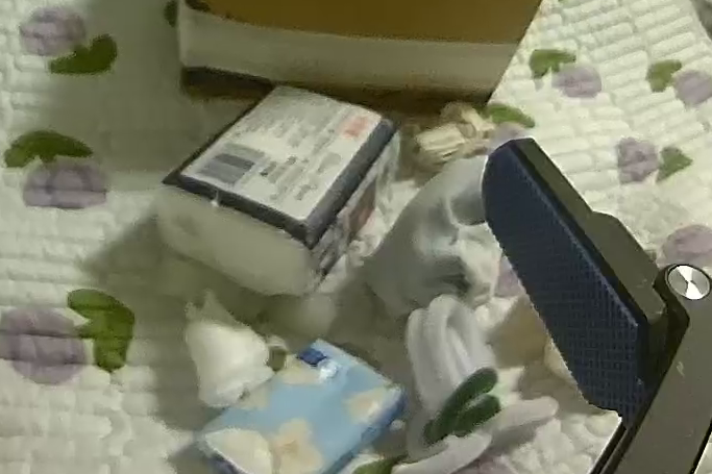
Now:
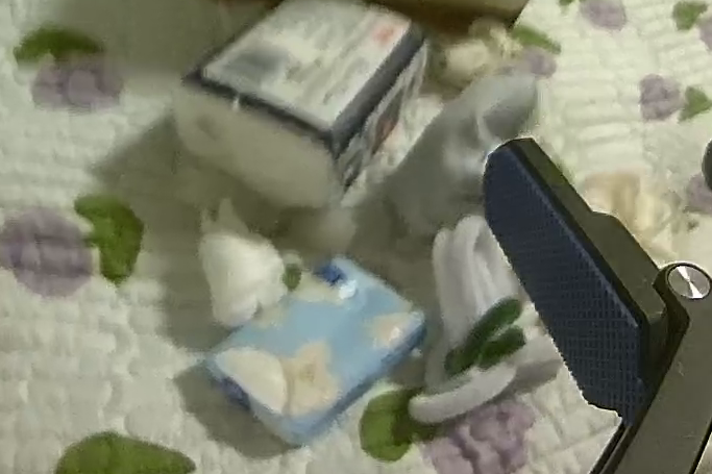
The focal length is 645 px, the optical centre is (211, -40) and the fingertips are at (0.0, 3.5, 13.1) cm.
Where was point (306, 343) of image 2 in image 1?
[288, 421]
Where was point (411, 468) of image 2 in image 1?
out of view
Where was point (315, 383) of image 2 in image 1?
[299, 457]
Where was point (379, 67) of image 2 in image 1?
[351, 161]
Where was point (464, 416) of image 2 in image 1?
out of view
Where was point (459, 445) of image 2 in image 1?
out of view
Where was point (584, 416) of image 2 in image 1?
[563, 470]
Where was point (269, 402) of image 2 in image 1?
out of view
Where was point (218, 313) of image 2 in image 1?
[205, 396]
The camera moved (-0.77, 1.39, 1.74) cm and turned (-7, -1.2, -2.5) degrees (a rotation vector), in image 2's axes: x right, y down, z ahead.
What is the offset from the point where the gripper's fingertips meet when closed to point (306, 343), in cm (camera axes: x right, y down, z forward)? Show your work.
Match in image 1: (288, 421)
Lens distortion: too large to triangulate
Depth ≈ 20.9 cm
Right of the camera ≈ 3.5 cm
Down from the camera ≈ 14.4 cm
Offset = (right, down, depth) - fingertips = (3.5, 14.4, 20.9) - (0.0, 3.5, 13.1) = (3.5, 10.9, 7.8) cm
Would the fingertips close on that exact spot? no
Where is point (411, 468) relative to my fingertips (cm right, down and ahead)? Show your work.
Match in image 1: out of view, so can't triangulate
Depth ≈ 16.7 cm
Right of the camera ≈ 7.1 cm
Down from the camera ≈ 18.0 cm
Offset = (right, down, depth) - fingertips = (7.1, 18.0, 16.7) - (0.0, 3.5, 13.1) = (7.1, 14.5, 3.6) cm
Would the fingertips close on that exact spot? no
